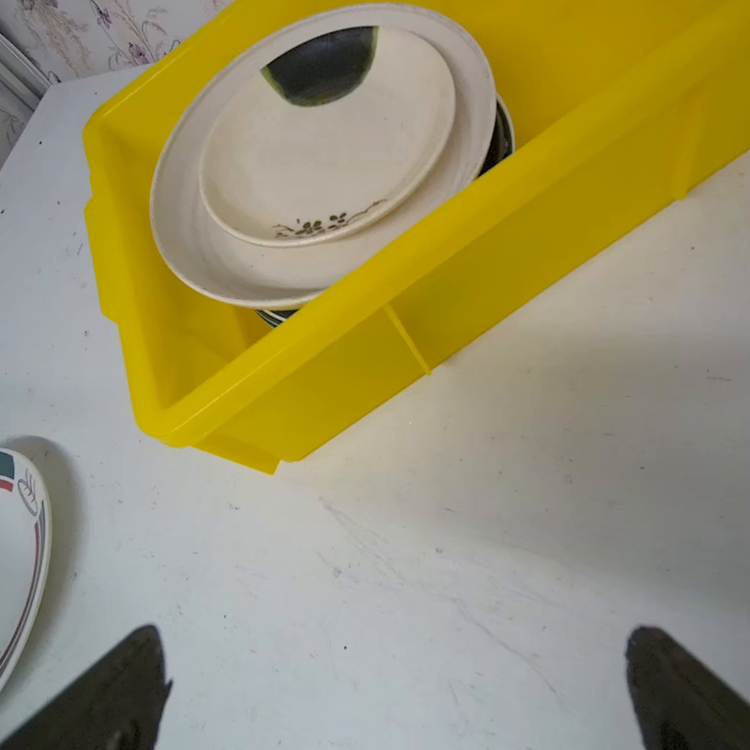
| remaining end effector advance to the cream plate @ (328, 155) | 242 mm. |
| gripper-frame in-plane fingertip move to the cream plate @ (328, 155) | Left 33 mm and up 71 mm. |
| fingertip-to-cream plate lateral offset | Left 33 mm. |
